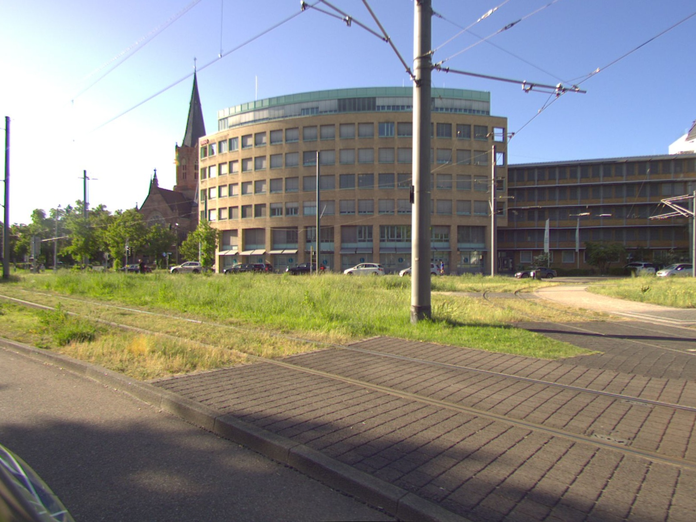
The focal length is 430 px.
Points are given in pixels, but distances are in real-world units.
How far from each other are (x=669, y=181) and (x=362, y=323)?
68617 mm

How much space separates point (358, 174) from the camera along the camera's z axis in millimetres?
60815

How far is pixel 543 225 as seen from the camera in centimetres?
6493

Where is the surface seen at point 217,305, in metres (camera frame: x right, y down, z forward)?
(-4.02, 1.33, 13.62)

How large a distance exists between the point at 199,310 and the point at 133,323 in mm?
2829

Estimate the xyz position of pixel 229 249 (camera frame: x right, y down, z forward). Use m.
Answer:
(-18.81, -1.77, 70.22)

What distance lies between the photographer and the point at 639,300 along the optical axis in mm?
14027

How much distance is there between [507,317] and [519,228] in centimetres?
6047

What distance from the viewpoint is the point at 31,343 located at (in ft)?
24.9

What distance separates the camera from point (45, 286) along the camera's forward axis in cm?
2330

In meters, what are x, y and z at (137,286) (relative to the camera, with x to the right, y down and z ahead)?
(-10.16, 1.17, 21.47)

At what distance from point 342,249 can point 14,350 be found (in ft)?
180

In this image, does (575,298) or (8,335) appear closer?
(8,335)

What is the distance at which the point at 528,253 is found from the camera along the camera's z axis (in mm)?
66285

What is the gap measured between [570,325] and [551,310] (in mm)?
3084

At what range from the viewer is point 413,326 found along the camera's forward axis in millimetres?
9136

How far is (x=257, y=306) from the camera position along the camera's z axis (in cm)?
1226

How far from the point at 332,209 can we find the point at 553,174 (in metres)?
33.8

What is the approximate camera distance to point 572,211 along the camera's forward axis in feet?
208

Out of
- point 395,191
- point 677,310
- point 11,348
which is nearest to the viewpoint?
point 11,348

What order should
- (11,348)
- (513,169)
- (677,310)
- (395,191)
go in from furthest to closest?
(513,169) > (395,191) > (677,310) > (11,348)

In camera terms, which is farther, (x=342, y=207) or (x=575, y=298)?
(x=342, y=207)

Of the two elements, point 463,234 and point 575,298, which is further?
point 463,234
